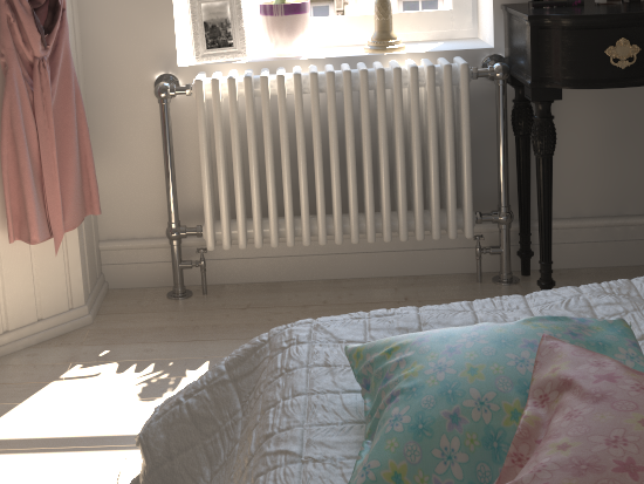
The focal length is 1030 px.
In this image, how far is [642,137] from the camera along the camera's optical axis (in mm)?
3186

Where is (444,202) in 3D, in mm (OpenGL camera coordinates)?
(363, 122, -3145)

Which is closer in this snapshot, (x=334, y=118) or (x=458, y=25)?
(x=334, y=118)

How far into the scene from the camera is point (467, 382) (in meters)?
1.14

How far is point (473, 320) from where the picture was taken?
5.12ft

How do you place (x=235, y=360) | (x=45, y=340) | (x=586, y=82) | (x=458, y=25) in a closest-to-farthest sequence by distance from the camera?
(x=235, y=360), (x=586, y=82), (x=45, y=340), (x=458, y=25)

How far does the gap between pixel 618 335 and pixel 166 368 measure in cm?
164

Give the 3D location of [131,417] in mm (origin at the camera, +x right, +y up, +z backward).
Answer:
(-444, -405, -2450)

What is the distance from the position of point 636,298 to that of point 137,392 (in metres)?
1.38

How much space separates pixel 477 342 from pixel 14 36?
1.82 m

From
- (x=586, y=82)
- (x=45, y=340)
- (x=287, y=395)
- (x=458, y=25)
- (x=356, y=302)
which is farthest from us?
(x=458, y=25)

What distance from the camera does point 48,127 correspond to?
2.71 metres

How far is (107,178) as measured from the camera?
3.18m

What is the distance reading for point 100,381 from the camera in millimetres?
2640

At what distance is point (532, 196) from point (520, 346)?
2.10 meters

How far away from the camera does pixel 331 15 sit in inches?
130

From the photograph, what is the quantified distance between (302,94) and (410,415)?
6.51ft

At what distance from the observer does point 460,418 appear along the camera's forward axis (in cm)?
110

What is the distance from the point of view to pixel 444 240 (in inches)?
128

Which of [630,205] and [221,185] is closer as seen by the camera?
[221,185]

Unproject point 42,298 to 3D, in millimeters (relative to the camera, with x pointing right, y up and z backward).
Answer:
(-781, -159, -2884)

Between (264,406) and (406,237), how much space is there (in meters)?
1.71

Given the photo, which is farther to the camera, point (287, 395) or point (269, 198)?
point (269, 198)
